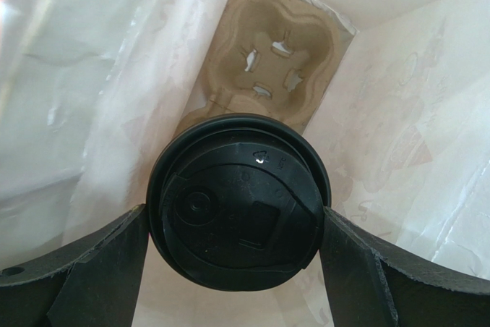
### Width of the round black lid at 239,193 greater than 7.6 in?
No.

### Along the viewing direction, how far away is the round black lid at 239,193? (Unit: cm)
13.1 cm.

